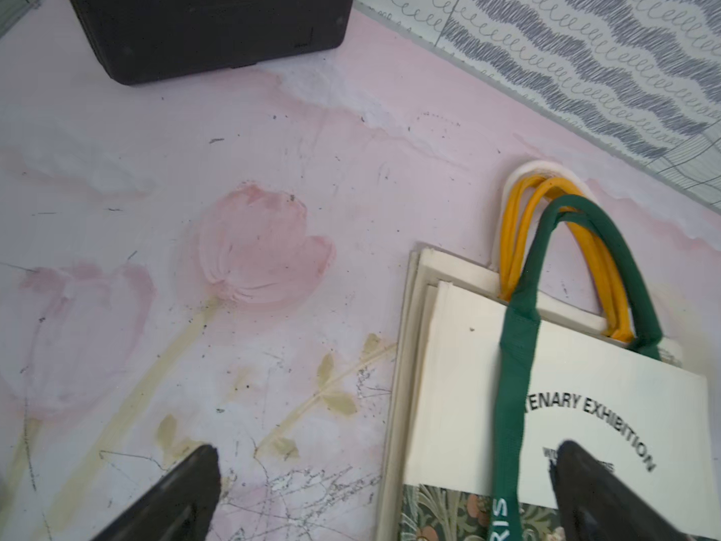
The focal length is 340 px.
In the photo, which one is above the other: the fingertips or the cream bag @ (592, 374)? The cream bag @ (592, 374)
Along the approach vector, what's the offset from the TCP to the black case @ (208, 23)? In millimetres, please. ~274 mm
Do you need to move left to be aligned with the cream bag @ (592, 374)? No
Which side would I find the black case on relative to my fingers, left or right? Left
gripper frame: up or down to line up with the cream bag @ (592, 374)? Down
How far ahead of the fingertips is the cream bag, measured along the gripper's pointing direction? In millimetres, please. ~193 mm
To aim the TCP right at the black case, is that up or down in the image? Up
